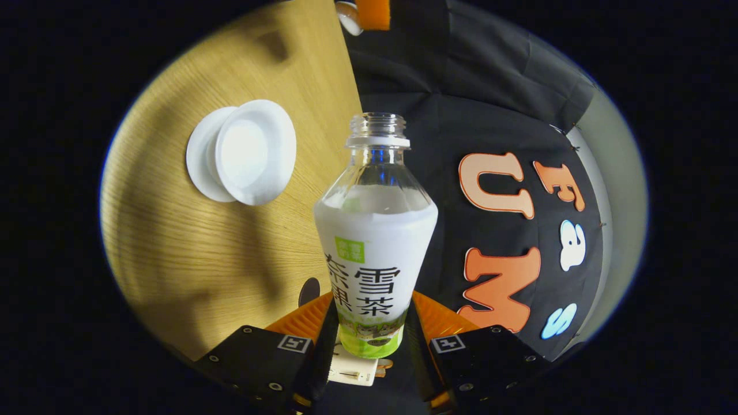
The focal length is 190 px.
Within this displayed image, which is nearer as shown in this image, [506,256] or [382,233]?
[382,233]

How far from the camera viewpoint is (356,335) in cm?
10.9

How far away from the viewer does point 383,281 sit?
83mm

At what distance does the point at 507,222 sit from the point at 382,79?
772 mm

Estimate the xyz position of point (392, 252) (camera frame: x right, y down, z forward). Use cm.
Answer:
(0.9, 1.9, 7.6)

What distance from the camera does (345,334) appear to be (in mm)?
119

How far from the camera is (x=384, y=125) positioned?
0.253ft

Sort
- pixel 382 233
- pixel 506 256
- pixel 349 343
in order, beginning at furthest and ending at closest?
pixel 506 256, pixel 349 343, pixel 382 233

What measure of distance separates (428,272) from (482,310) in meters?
0.238

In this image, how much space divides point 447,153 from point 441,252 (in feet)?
1.251

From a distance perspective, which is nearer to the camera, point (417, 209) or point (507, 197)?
point (417, 209)

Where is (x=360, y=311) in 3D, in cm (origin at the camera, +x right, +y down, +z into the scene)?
(-0.7, 6.6, 9.5)

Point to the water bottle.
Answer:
(375, 242)

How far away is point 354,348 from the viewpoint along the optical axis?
0.119 meters

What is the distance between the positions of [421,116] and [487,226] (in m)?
0.486

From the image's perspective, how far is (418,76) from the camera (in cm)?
51.4

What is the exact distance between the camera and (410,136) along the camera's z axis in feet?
1.990

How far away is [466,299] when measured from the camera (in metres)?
0.450
